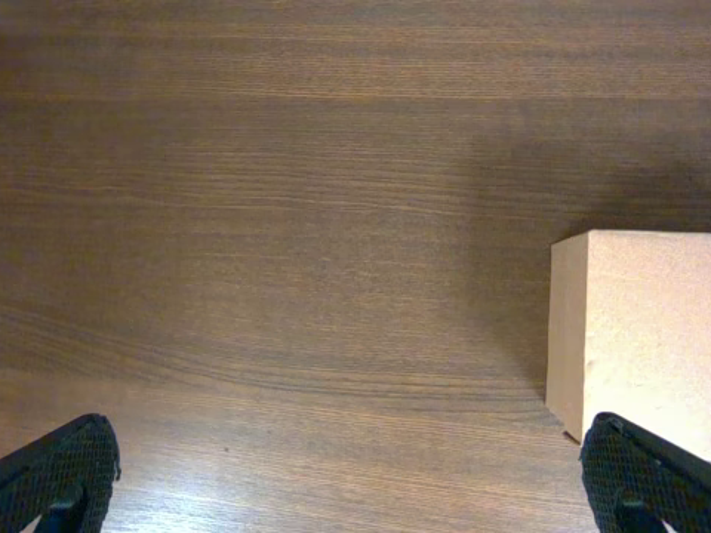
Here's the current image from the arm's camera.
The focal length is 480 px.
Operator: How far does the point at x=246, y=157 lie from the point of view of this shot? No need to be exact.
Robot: 453 mm
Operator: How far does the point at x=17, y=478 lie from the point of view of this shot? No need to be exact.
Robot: 68 mm
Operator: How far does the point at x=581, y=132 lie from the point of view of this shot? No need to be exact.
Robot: 405 mm
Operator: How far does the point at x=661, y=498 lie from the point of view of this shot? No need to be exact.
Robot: 73 mm
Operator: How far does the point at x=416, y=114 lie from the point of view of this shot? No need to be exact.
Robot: 429 mm
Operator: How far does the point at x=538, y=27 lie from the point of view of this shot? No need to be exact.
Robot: 417 mm
